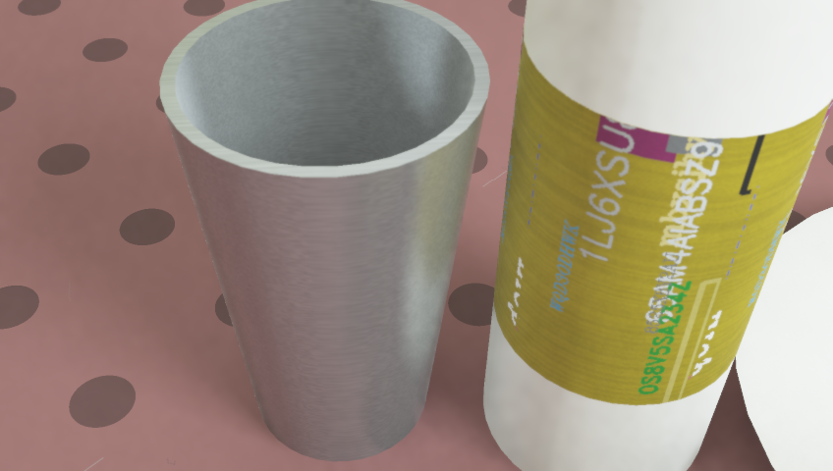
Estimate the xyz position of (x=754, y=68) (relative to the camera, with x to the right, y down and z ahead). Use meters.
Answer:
(0.054, -0.027, 0.156)

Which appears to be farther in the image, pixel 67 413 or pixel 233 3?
pixel 233 3

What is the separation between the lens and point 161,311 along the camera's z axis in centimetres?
28.7

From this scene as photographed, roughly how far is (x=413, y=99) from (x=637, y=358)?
0.078 m

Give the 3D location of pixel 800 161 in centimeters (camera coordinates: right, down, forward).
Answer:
(7.1, -1.4, 17.9)

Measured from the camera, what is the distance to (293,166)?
17.4 cm

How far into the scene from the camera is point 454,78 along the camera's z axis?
212mm

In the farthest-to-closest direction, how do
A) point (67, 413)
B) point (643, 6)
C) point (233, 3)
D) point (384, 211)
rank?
point (233, 3) > point (67, 413) > point (384, 211) > point (643, 6)

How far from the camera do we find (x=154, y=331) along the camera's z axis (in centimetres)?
28.2

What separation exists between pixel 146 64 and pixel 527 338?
22.8 cm

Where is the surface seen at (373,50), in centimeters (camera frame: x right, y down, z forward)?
(-1.0, -4.3, 22.5)

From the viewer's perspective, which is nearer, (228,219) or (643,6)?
(643,6)

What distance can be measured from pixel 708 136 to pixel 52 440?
7.25 inches

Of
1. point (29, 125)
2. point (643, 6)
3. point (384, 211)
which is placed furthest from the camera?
point (29, 125)

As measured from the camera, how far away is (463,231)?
316 millimetres

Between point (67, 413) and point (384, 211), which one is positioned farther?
point (67, 413)

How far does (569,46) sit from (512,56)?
0.748 feet

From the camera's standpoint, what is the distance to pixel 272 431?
0.255 m

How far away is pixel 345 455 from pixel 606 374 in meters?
0.075

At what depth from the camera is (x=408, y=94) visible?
0.227 metres

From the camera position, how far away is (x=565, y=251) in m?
0.194

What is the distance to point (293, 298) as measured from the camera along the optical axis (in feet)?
0.656

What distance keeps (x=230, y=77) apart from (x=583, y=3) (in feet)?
0.295
